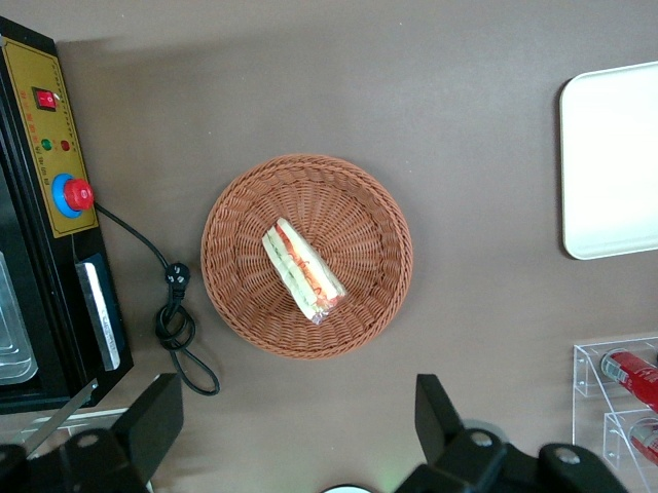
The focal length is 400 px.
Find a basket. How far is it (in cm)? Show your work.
Location: (370, 205)
Edge pixels: (200, 256), (412, 256)
Size in the image = 412 - 200 = 212 px
Physical size ~ 29.2 cm
Distance = focal length * physical size / size in the image = 400 * 29.2 / 212 = 55.1 cm
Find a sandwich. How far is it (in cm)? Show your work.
Location: (302, 268)
Edge pixels: (283, 283), (319, 255)
Size in the image = sqrt((319 - 283)**2 + (283 - 255)**2) = 46 px
Physical size ~ 5.9 cm
Distance = focal length * physical size / size in the image = 400 * 5.9 / 46 = 51.3 cm
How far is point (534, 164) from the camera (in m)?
0.575
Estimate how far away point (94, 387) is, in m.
0.528
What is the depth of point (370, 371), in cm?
65.1
